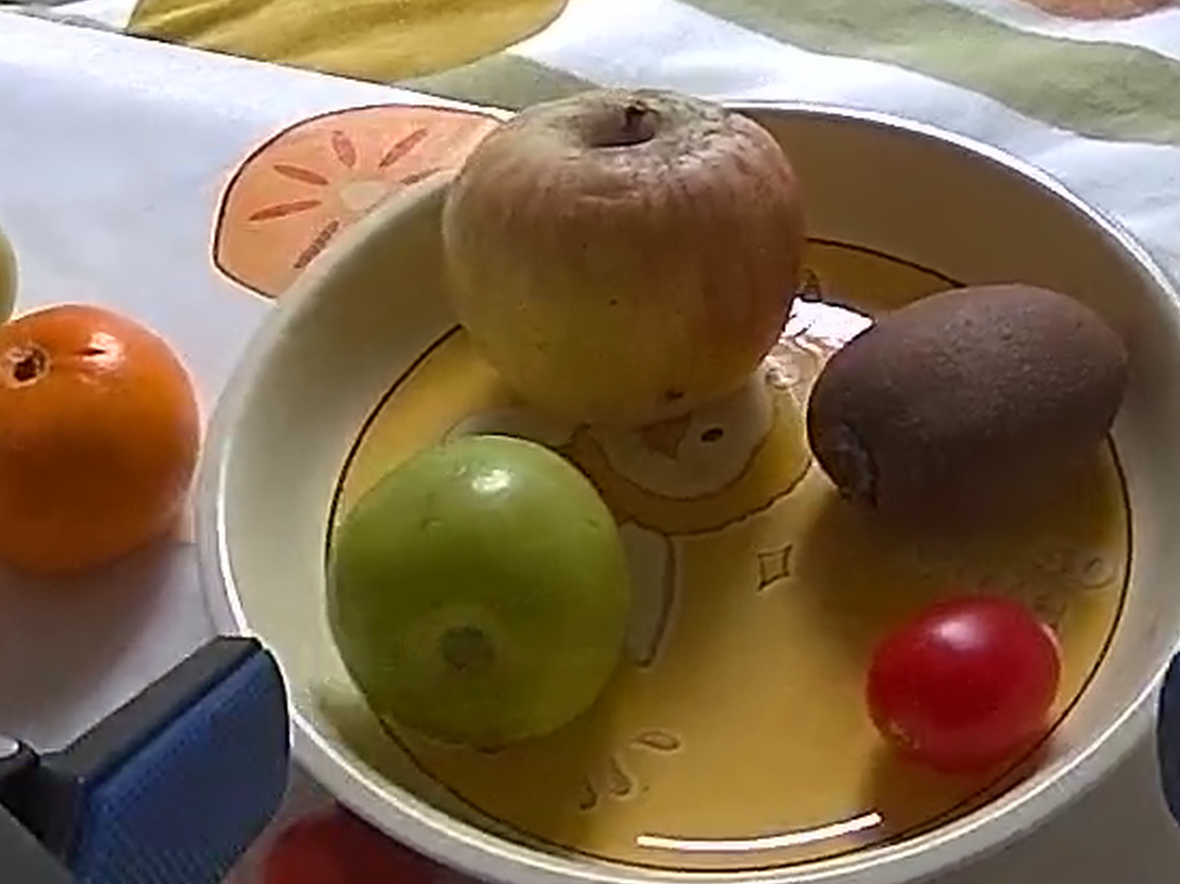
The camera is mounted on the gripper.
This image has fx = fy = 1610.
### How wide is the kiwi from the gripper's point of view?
The true width of the kiwi is 0.044 m.

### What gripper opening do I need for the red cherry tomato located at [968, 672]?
To grasp the red cherry tomato located at [968, 672], the gripper must open about 0.032 m.

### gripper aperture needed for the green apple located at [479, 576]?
Edge to edge, the green apple located at [479, 576] spans 0.051 m.

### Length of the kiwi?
The longest visible dimension of the kiwi is 0.064 m.

